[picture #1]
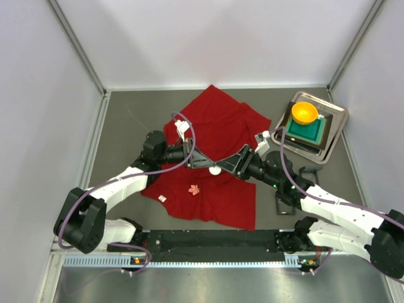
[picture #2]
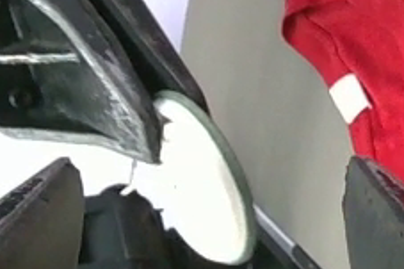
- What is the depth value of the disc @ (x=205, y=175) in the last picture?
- It's about 15.8 centimetres away.
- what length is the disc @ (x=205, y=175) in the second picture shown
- About 4.3 centimetres, I think.
